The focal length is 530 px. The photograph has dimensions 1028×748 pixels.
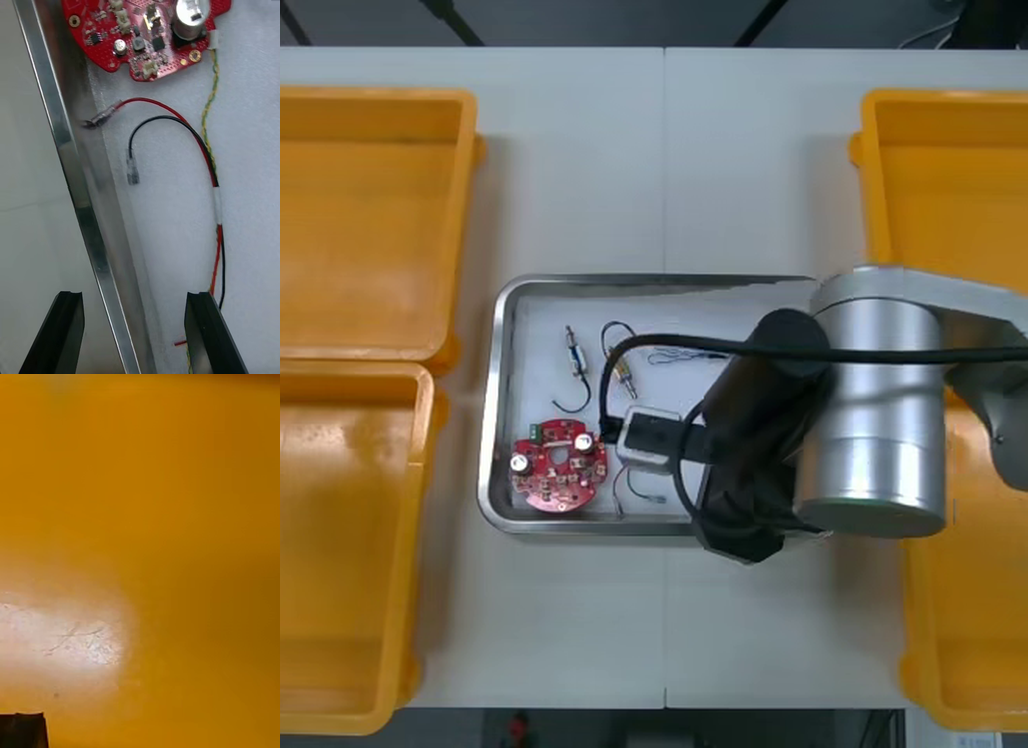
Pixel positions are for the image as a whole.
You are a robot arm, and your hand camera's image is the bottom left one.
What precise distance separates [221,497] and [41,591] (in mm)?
103

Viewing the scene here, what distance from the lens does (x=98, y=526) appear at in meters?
0.255

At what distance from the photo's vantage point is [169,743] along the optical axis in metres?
0.319

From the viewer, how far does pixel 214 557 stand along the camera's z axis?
0.850 ft

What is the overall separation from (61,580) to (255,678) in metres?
0.116

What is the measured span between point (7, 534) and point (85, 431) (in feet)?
0.217

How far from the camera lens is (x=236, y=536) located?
253 mm

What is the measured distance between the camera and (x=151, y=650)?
11.35 inches

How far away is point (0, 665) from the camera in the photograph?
0.299 metres

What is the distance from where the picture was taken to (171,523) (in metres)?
0.252

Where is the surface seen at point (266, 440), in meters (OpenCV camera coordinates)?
(0.057, -0.054, 0.229)

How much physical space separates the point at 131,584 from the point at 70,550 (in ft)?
0.113

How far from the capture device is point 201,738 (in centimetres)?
31.5

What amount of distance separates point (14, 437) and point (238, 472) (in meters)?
0.103

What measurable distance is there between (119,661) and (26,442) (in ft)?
0.415

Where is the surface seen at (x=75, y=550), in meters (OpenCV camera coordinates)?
(-0.031, -0.006, 0.262)

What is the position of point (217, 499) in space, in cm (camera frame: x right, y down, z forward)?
(3.6, -2.9, 24.4)

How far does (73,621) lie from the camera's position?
0.927 feet
